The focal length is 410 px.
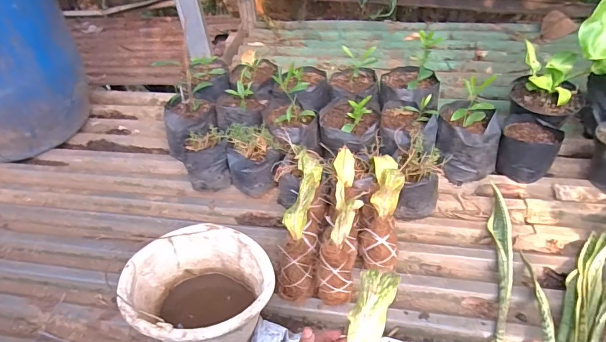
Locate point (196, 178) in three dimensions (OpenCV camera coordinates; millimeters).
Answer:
(-266, 20, 1022)

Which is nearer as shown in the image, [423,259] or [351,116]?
[423,259]

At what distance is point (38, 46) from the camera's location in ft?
3.427

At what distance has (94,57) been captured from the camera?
1629 mm

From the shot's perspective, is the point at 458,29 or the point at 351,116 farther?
the point at 458,29

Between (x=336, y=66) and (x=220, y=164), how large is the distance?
2.173ft

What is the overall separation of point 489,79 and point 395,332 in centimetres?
90.5

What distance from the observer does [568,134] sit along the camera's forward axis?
1.078 meters

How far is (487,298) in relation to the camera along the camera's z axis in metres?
0.774

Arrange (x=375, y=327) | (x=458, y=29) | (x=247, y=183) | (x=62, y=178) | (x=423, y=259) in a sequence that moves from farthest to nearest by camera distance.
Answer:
(x=458, y=29) > (x=62, y=178) > (x=247, y=183) > (x=423, y=259) > (x=375, y=327)

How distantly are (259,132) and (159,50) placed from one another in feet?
3.303

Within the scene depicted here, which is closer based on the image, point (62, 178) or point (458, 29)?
point (62, 178)

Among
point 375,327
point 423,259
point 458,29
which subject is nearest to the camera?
point 375,327

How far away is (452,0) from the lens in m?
1.549

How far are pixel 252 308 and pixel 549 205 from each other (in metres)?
0.713

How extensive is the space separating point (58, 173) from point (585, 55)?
1.369 m

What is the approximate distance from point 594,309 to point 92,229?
3.464 feet

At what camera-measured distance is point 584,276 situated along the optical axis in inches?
30.30

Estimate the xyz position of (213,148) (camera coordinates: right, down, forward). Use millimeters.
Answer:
(-221, -55, 1010)

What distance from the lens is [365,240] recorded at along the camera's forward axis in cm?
82.1

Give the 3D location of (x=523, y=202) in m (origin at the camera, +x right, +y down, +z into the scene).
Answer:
(0.509, 0.072, 0.941)

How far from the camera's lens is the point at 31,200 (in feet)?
3.561

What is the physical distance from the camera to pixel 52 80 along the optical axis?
110.1cm
